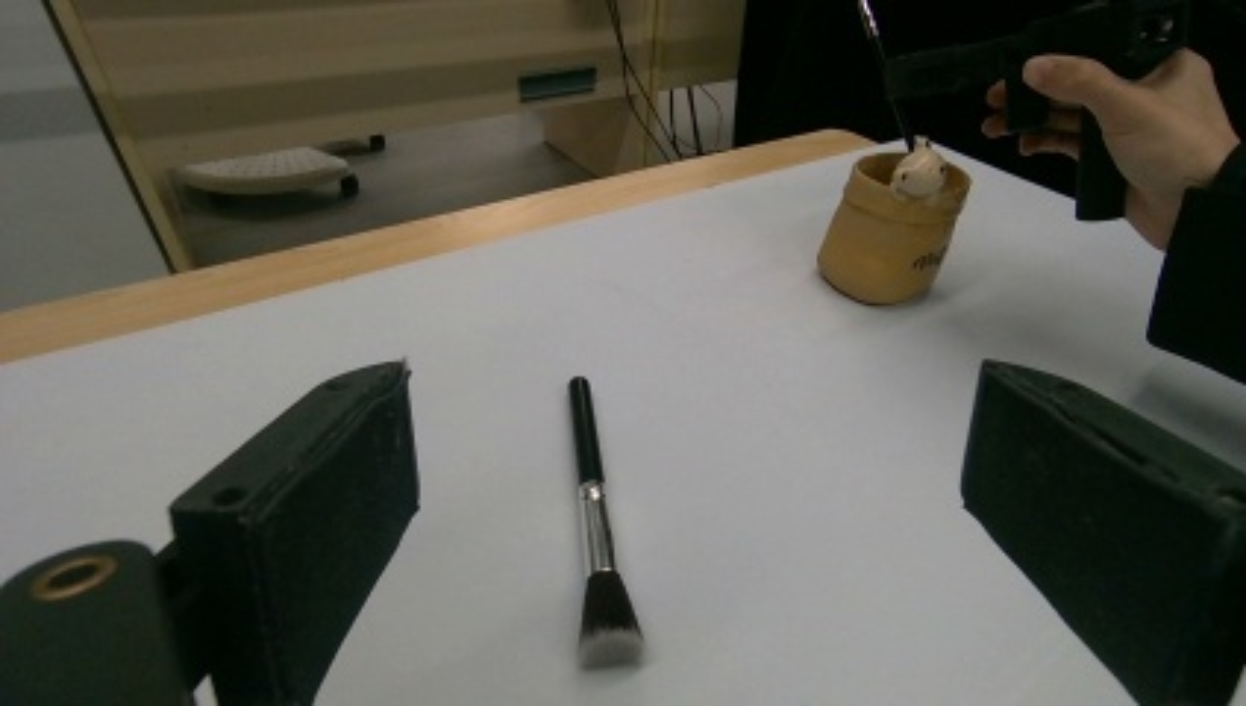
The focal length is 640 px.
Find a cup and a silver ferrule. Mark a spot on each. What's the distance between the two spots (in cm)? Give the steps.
Cup: at (888, 230), depth ≈ 39.0 cm
Silver ferrule: at (598, 542), depth ≈ 25.8 cm
Gap in the image plane ≈ 23.0 cm
Depth gap = 39.0 - 25.8 = 13.2 cm
Straight-line distance = √(gap in the image plane² + depth gap²) = √(23.0² + 13.2²) = 26.5 cm
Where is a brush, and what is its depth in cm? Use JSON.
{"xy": [612, 639], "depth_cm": 22.2}
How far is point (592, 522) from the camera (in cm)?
26.6
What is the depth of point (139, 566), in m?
0.060
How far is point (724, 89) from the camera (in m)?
1.998
